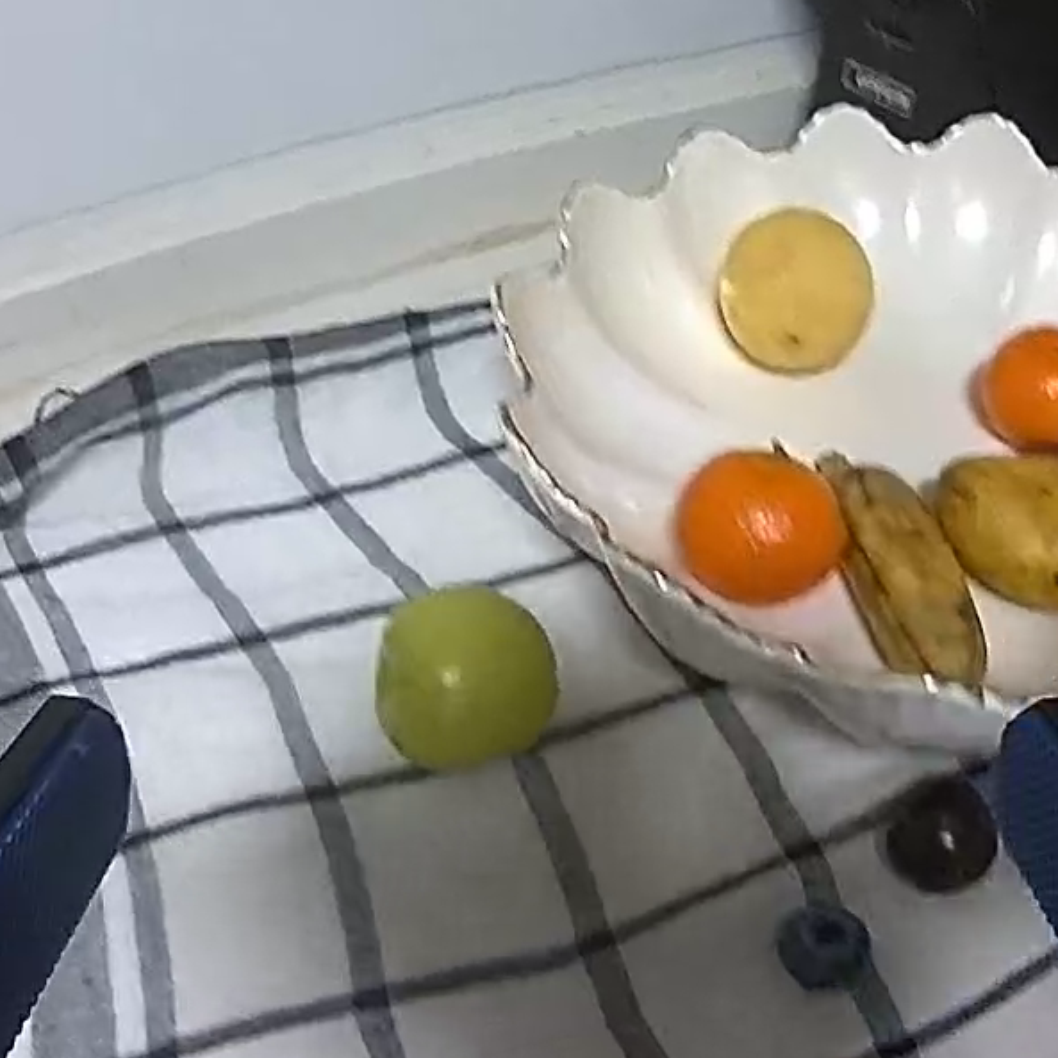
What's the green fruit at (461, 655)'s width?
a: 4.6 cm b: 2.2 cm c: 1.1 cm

a

